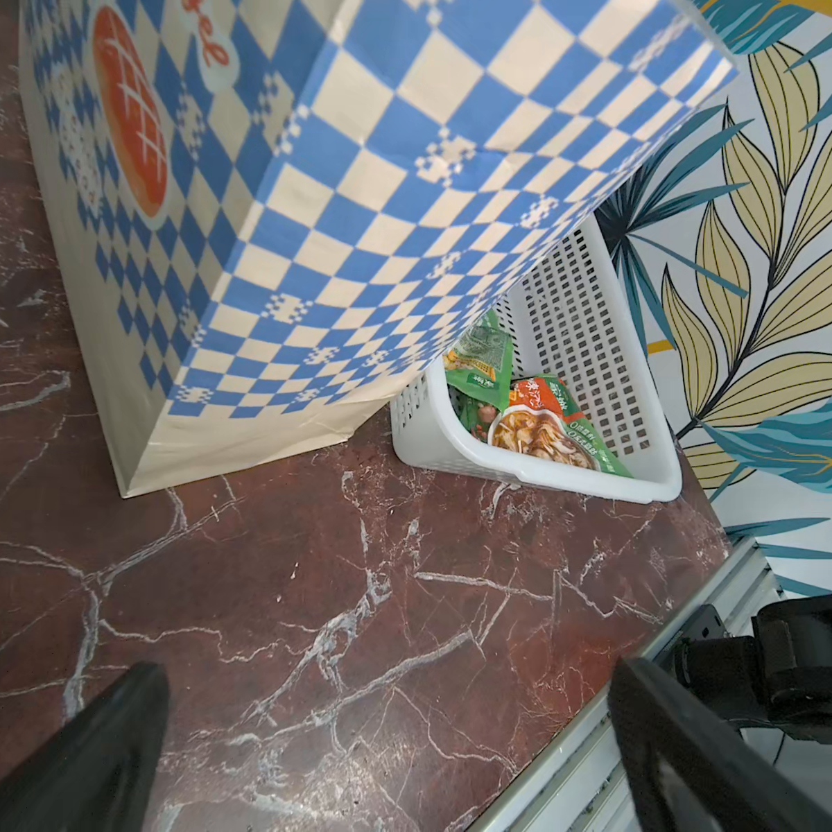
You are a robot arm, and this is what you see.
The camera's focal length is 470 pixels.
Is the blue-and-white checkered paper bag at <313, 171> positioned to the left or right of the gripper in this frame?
left
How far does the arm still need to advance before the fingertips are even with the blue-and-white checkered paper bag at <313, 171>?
around 1.9 inches
